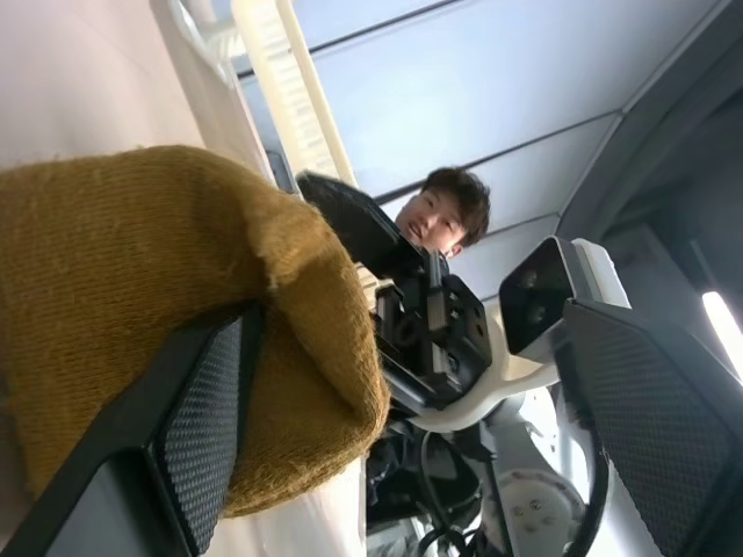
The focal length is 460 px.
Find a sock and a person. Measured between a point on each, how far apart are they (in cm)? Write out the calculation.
Sock: at (139, 245), depth: about 9.1 cm
Person: at (442, 216), depth: about 94.2 cm
Offset in the image plane: about 22.7 cm
Depth offset = 94.2 - 9.1 = 85.1 cm
Distance = sqrt(offset in the image plane^2 + depth offset^2) = sqrt(22.7^2 + 85.1^2) = 88.1 cm
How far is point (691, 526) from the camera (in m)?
0.06
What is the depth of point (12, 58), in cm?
14.8
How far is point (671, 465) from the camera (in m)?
0.07
